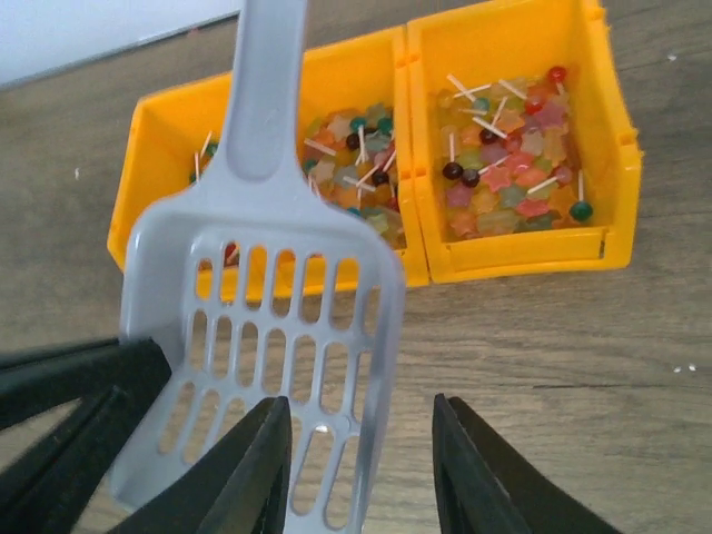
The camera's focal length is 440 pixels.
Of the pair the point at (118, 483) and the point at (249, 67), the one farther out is the point at (118, 483).
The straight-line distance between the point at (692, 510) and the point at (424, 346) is 173 millimetres.
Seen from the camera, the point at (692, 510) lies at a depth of 238 millimetres.
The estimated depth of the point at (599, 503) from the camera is 252 millimetres.
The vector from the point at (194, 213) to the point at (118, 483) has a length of 92 millimetres.
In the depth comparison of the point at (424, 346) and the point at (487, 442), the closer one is the point at (487, 442).
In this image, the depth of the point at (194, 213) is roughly 129 millimetres.
